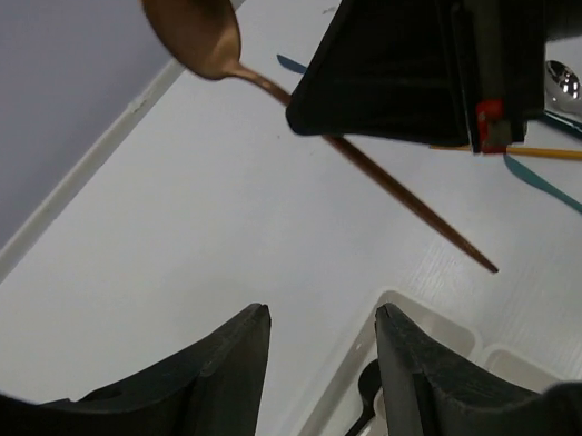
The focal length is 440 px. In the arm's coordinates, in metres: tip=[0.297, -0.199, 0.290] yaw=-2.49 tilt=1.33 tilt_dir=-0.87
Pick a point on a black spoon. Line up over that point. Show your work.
Black spoon: pixel (368, 383)
Where the gripper would land: (384, 403)
Gap right in the image ≈ -0.010 m
Gap up in the image ≈ 0.012 m
Image right, in the arm's axes = (cos(yaw), sin(yaw)) = (cos(-2.49), sin(-2.49)) = (-0.795, -0.606)
Image up, in the arm's axes = (-sin(yaw), cos(yaw)) = (0.606, -0.795)
Move = gap right × image right + gap up × image up = -0.010 × (-0.795, -0.606) + 0.012 × (0.606, -0.795) = (0.015, -0.003) m
Goal = tip + move = (0.297, -0.199) + (0.015, -0.003) = (0.312, -0.202) m
Distance to move = √(0.015² + (-0.003)²) = 0.015 m
Lined up to begin with (within 0.02 m)? 0.015 < 0.02, so yes
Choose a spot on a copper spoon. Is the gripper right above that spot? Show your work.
Copper spoon: pixel (193, 20)
Where the gripper would land: (384, 403)
Gap right in the image ≈ -0.039 m
Gap up in the image ≈ 0.096 m
Image right, in the arm's axes = (cos(yaw), sin(yaw)) = (cos(-2.49), sin(-2.49)) = (-0.795, -0.606)
Image up, in the arm's axes = (-sin(yaw), cos(yaw)) = (0.606, -0.795)
Move = gap right × image right + gap up × image up = -0.039 × (-0.795, -0.606) + 0.096 × (0.606, -0.795) = (0.089, -0.053) m
Goal = tip + move = (0.297, -0.199) + (0.089, -0.053) = (0.386, -0.252) m
Distance to move = √(0.089² + (-0.053)²) = 0.104 m
Lined up (within 0.02 m)? 0.104 ≥ 0.02, so no
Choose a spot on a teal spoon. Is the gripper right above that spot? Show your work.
Teal spoon: pixel (516, 168)
Where the gripper would land: (384, 403)
Gap right in the image ≈ 0.152 m
Gap up in the image ≈ 0.236 m
Image right, in the arm's axes = (cos(yaw), sin(yaw)) = (cos(-2.49), sin(-2.49)) = (-0.795, -0.606)
Image up, in the arm's axes = (-sin(yaw), cos(yaw)) = (0.606, -0.795)
Move = gap right × image right + gap up × image up = 0.152 × (-0.795, -0.606) + 0.236 × (0.606, -0.795) = (0.022, -0.280) m
Goal = tip + move = (0.297, -0.199) + (0.022, -0.280) = (0.319, -0.479) m
Distance to move = √(0.022² + (-0.280)²) = 0.281 m
Lined up (within 0.02 m)? 0.281 ≥ 0.02, so no
